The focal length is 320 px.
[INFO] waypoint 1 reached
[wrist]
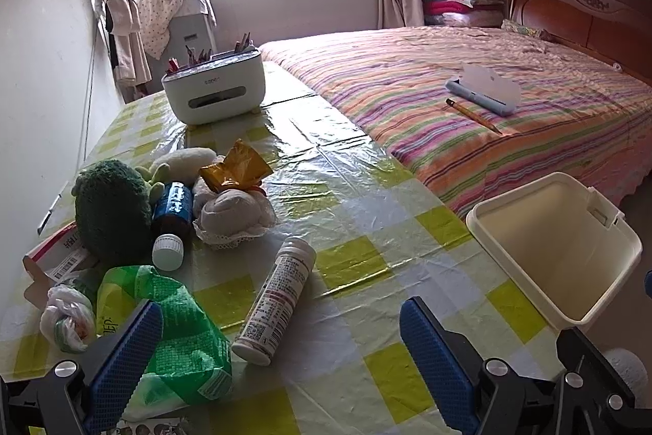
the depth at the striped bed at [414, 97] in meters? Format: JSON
{"answer_m": 0.539}
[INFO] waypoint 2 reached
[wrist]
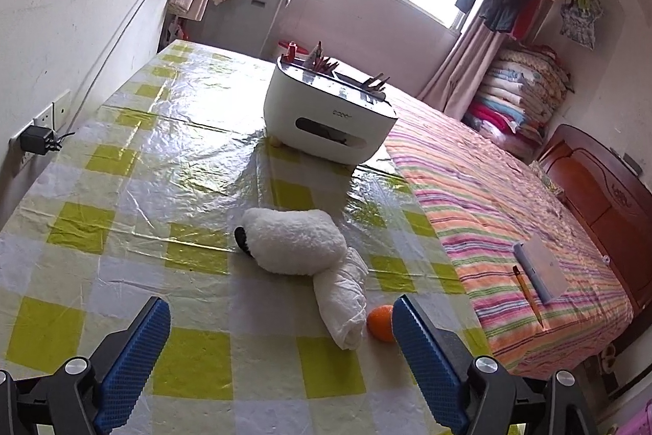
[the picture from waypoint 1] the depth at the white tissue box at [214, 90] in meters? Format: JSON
{"answer_m": 0.549}
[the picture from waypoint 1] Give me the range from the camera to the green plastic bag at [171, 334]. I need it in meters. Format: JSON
{"answer_m": 0.214}
